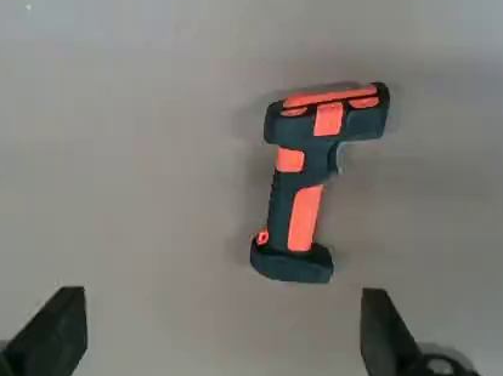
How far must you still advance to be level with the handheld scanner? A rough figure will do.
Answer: 10 in
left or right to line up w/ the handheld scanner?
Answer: right
